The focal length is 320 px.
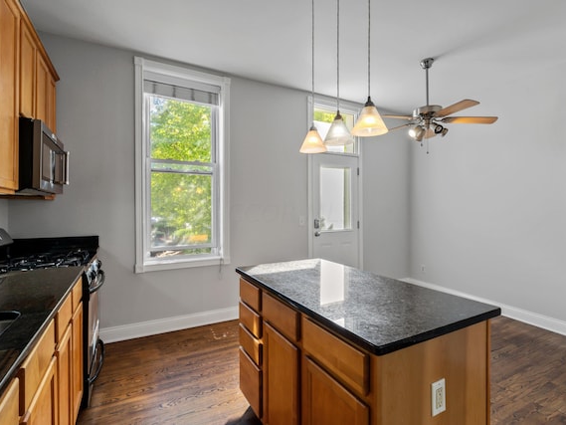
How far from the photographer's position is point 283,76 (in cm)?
365

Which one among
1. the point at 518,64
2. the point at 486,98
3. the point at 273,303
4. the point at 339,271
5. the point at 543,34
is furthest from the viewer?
the point at 486,98

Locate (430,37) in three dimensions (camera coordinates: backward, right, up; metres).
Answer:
(-2.85, 1.34, 1.59)

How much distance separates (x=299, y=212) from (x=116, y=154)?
2167 mm

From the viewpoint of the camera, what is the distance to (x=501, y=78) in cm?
367

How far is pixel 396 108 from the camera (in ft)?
16.2

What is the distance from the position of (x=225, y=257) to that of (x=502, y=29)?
3433 mm

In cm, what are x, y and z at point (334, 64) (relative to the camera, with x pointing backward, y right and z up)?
(-336, 55, 158)

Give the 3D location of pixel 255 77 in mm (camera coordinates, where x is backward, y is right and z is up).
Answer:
(-3681, -321, 1568)

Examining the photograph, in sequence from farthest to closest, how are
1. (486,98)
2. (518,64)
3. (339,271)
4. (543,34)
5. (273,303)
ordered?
(486,98) → (518,64) → (543,34) → (339,271) → (273,303)

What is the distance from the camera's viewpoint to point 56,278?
1.77m

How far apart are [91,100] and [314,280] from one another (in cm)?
272

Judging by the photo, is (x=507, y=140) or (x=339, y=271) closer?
(x=339, y=271)

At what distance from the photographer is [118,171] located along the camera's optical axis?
10.2 ft

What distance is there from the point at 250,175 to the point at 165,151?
959 millimetres

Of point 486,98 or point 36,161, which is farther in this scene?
point 486,98

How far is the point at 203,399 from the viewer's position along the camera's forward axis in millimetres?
2187

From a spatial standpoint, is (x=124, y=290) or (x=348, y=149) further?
(x=348, y=149)

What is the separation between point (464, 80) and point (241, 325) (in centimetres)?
376

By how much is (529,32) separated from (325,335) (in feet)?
10.6

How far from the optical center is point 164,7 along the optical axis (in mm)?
2472

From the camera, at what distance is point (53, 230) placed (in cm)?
285

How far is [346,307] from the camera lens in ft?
4.52
